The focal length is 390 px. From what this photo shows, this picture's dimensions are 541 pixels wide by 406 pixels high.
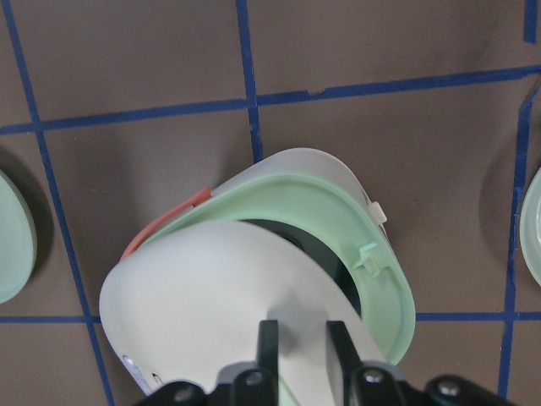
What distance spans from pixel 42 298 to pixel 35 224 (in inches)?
4.02

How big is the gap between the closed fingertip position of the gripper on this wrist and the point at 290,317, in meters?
0.016

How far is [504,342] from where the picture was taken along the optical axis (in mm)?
410

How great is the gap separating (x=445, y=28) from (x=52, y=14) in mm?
370

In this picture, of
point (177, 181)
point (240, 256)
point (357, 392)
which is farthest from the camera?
point (177, 181)

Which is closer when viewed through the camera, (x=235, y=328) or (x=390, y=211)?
(x=235, y=328)

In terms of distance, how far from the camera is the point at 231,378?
0.120 m

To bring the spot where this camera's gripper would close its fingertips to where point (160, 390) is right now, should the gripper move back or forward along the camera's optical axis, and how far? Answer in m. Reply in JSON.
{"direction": "back", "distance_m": 0.053}

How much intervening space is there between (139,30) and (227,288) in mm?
302

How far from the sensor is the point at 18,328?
20.39 inches

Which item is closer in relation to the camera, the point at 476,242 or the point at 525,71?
the point at 525,71

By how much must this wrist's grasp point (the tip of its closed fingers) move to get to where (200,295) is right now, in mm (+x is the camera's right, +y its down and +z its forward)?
(-47, -14, 28)

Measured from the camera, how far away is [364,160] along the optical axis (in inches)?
14.88

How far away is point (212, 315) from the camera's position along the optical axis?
0.615 feet

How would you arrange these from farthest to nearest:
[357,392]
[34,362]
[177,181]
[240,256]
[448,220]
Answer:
[34,362] → [177,181] → [448,220] → [240,256] → [357,392]

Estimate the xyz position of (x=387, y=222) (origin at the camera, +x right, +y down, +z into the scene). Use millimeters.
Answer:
(112, 23, 392)

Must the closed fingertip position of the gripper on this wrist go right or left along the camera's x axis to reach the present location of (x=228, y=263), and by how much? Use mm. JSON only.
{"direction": "left", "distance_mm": 33}

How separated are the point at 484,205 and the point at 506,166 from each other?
4.1cm

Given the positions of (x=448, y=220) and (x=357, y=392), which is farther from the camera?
(x=448, y=220)

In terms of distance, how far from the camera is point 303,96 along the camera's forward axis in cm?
37.0

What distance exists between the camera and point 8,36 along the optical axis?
0.397m

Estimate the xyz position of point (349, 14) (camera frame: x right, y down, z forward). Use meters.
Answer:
(0.065, -0.163, 0.343)

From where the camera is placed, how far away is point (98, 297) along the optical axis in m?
0.482

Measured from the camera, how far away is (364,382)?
4.34 inches

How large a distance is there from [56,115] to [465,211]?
0.431 metres

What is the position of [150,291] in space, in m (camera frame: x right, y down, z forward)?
(-0.064, 0.046, 0.199)

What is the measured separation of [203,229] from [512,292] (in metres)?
0.348
